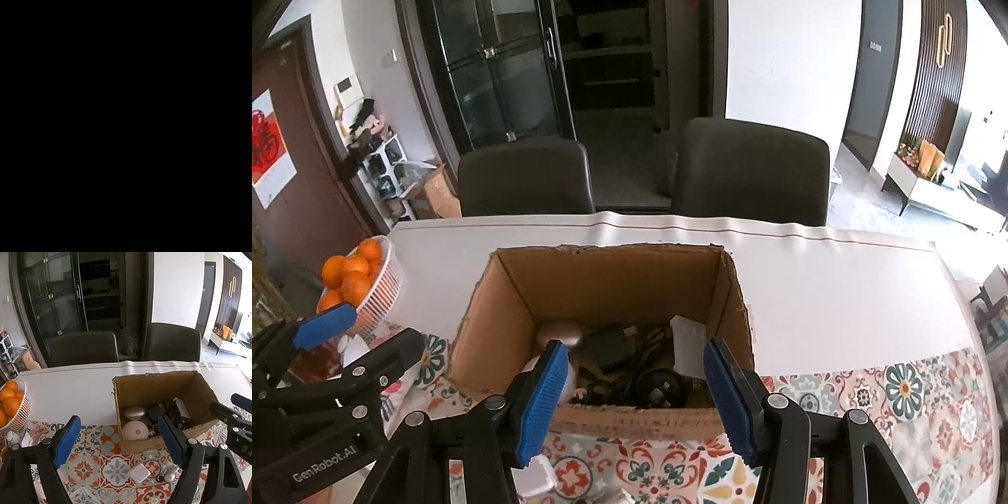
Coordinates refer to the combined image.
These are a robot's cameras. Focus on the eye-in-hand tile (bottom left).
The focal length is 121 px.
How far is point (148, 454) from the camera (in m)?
0.290
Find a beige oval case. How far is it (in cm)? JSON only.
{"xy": [134, 412], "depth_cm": 33.2}
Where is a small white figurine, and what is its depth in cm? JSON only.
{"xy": [170, 476], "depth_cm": 22.1}
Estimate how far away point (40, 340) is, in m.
1.323
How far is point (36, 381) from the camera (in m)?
0.495
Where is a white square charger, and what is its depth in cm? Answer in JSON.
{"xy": [138, 473], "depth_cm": 23.4}
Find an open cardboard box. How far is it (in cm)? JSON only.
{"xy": [146, 445], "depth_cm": 21.5}
